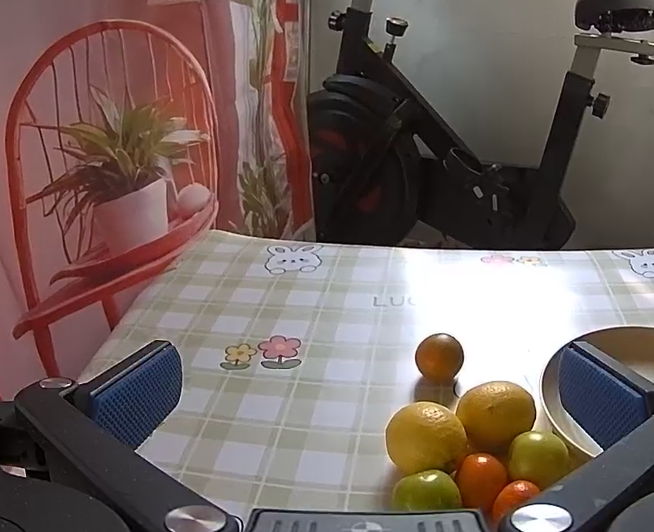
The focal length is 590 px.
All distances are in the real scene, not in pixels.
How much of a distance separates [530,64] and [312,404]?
126.9cm

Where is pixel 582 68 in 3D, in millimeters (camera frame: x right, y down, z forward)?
(531, -406, 1096)

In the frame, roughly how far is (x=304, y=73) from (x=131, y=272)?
788mm

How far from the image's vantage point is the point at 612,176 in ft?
4.759

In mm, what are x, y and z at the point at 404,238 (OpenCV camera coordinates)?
(212, -74, 1610)

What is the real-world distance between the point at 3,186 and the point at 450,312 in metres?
0.552

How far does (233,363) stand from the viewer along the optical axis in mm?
565

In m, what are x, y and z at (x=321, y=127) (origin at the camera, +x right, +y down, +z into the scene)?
(-0.018, -0.370, 1.548)

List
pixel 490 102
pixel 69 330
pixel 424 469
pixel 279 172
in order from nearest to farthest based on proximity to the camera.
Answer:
pixel 424 469 → pixel 69 330 → pixel 279 172 → pixel 490 102

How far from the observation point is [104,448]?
0.262 feet

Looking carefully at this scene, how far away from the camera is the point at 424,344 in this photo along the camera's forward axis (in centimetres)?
51.4

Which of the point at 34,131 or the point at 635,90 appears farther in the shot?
the point at 635,90

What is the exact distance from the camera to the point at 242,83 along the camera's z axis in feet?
3.591

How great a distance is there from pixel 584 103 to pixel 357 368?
0.885m

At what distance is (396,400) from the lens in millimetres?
505

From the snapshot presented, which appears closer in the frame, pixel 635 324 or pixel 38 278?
pixel 635 324

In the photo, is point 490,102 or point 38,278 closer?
point 38,278

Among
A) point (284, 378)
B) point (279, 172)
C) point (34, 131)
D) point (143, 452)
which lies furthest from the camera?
point (279, 172)

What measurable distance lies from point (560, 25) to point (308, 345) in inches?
47.02

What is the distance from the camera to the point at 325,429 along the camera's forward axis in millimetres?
479

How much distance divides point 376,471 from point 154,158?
24.10 inches

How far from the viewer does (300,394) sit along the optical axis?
0.519 meters

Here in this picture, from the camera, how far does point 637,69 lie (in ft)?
4.206
